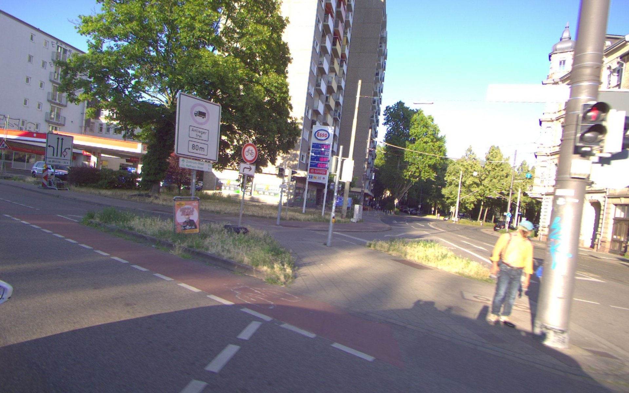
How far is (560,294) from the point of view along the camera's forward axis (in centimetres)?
450

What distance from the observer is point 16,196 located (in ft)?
49.3

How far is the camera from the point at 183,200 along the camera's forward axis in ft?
71.6

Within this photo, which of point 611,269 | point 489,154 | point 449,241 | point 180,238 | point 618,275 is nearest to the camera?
point 180,238

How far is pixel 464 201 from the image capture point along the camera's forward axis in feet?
232

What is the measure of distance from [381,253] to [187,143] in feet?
23.6

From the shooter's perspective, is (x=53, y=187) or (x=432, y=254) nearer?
(x=432, y=254)

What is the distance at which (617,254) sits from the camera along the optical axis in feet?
83.3

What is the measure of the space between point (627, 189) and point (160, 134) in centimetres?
2171

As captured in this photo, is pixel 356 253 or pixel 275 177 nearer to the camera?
pixel 356 253

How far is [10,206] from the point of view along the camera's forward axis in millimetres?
11341

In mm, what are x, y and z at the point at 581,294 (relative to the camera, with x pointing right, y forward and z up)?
(7203, 8752, -2316)

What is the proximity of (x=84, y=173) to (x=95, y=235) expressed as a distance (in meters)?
18.4

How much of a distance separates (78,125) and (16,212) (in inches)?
1990

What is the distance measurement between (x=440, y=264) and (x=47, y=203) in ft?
52.4

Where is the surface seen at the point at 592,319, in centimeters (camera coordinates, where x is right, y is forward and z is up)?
(545, 637, -216)

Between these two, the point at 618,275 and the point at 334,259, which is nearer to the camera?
the point at 334,259

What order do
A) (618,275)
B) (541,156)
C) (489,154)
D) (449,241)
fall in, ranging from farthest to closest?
(489,154), (541,156), (449,241), (618,275)

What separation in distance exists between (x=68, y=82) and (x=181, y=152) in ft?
41.8

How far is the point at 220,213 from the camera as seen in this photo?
18.9 meters

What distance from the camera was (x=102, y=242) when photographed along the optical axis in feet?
24.7

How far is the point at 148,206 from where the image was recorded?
17.9m

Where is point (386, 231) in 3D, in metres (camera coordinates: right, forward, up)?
(5.26, 24.17, -1.87)
